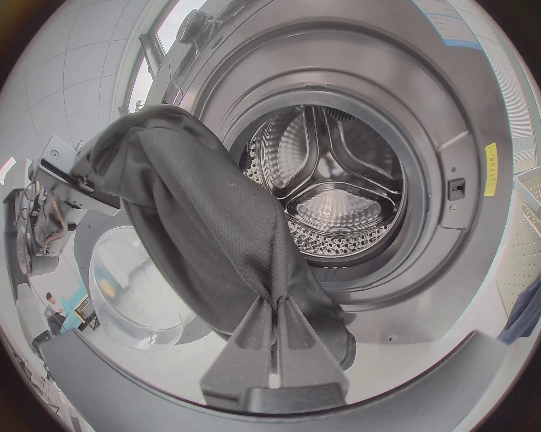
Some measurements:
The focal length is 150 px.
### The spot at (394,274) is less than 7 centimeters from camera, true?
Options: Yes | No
No

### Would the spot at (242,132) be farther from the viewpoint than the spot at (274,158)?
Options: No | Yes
No

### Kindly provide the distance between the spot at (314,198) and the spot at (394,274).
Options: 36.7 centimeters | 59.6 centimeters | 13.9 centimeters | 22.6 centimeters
36.7 centimeters

